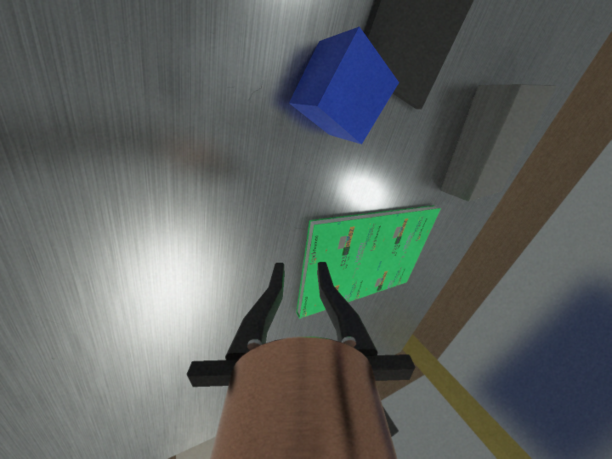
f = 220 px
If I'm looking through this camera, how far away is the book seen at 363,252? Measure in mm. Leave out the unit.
332
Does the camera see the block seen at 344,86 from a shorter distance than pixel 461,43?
Yes
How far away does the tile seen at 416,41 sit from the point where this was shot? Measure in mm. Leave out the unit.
209
